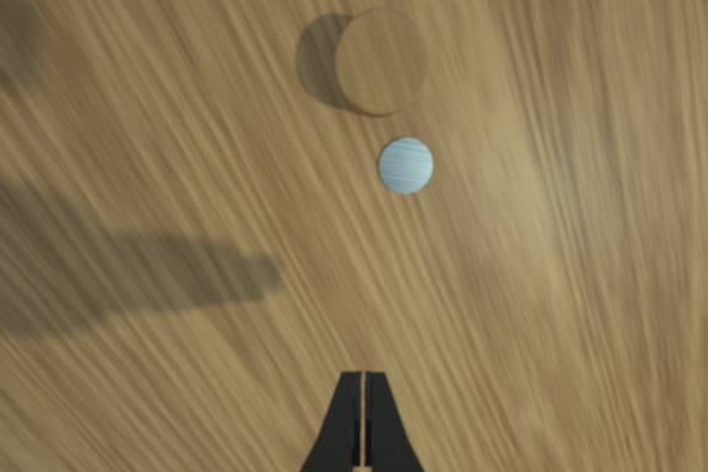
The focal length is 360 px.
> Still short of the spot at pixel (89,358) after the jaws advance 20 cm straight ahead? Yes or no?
No
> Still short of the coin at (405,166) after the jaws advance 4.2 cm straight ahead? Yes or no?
Yes
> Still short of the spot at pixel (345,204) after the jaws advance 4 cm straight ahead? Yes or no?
Yes
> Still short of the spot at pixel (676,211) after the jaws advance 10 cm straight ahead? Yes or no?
No
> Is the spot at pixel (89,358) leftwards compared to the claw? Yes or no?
Yes
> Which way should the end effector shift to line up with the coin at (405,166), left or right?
Confirmed: right.
